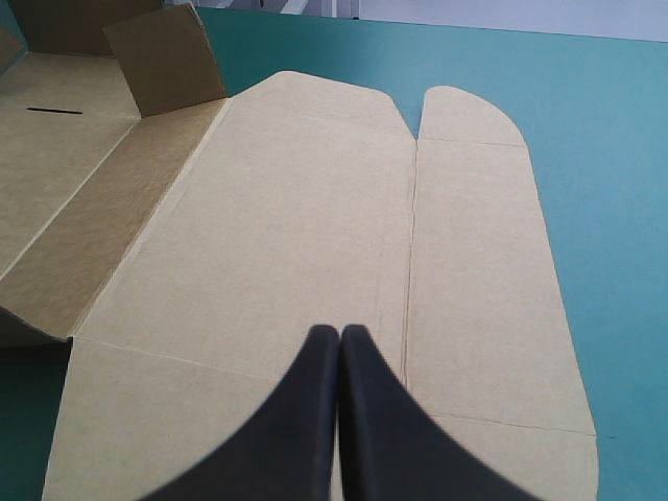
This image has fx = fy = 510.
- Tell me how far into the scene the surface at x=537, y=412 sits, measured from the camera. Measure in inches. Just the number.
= 11.0
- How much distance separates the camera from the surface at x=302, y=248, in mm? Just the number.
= 361
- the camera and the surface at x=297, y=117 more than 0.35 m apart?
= yes
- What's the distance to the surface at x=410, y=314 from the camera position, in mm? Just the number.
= 324
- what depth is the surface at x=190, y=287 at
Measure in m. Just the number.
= 0.331
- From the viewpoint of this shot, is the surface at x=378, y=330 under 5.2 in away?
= no
